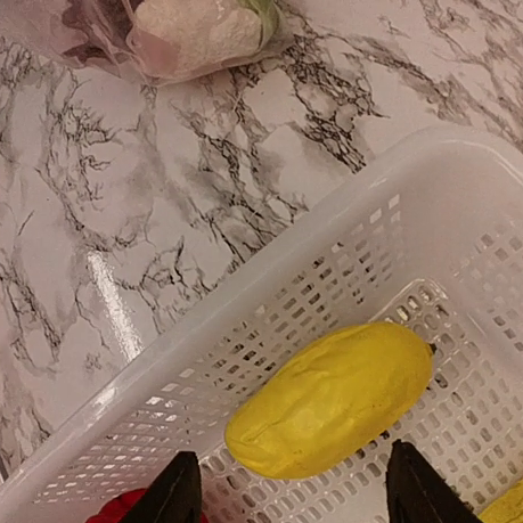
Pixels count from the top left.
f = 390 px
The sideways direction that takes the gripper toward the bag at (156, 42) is left.
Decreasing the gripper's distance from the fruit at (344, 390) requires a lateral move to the right.
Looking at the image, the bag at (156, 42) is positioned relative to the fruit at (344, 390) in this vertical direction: up.
